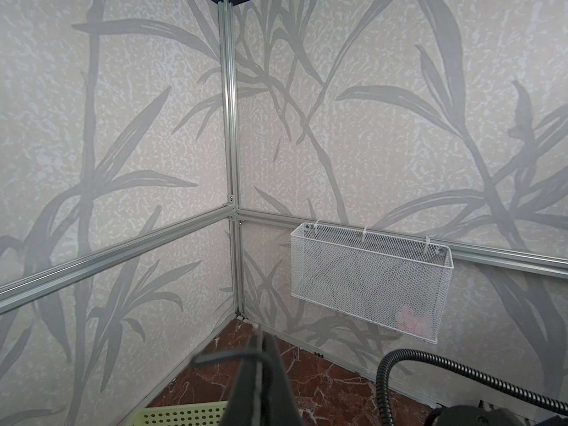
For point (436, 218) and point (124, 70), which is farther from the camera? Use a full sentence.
Of the pair point (436, 218) and point (124, 70), the one farther out is point (436, 218).
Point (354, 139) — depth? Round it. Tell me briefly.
The distance between the lens and point (354, 139) is 63 cm.
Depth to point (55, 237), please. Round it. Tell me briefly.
Point (55, 237) sits 39 cm from the camera.
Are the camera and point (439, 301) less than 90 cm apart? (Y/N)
Y
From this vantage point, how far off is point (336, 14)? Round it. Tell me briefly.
Point (336, 14) is at a depth of 58 cm.
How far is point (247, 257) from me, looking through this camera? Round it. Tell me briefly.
The camera's distance to point (247, 257) comes out to 87 cm.
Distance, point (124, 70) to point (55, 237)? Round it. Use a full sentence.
The actual distance between point (124, 70) and point (55, 237) is close to 33 cm.
